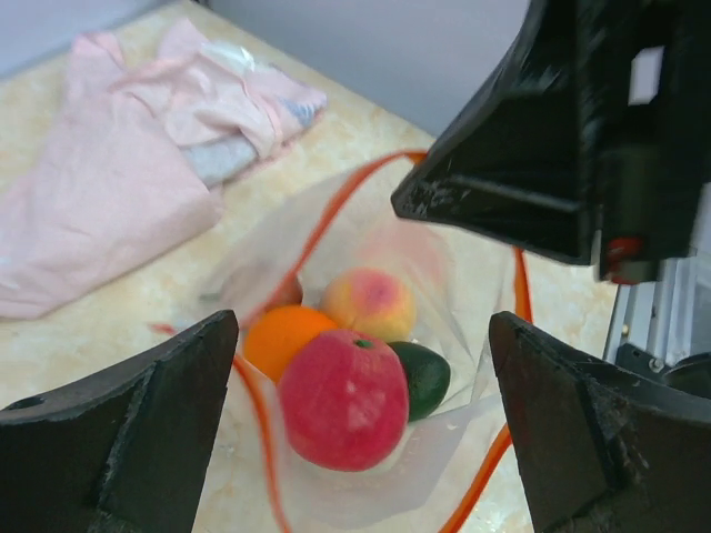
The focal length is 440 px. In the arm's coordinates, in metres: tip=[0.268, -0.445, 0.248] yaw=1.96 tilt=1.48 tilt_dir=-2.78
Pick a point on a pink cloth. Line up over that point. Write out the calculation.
Pink cloth: at (112, 197)
Spot straight below the gripper: (325, 414)
Error right in the image ≈ -0.179 m
Error up in the image ≈ 0.179 m
Image right, in the arm's axes = (cos(yaw), sin(yaw)) = (cos(1.96), sin(1.96)) = (-0.379, 0.925)
Image up, in the arm's axes = (-sin(yaw), cos(yaw)) = (-0.925, -0.379)
Move = error right * image right + error up * image up = -0.179 * (-0.379, 0.925) + 0.179 * (-0.925, -0.379) = (-0.098, -0.233) m
New position = tip + move = (0.268, -0.445) + (-0.098, -0.233) = (0.170, -0.678) m
Distance to move = sqrt((-0.098)^2 + (-0.233)^2) = 0.253 m
Already lined up (within 0.02 m)? 0.253 >= 0.02, so no
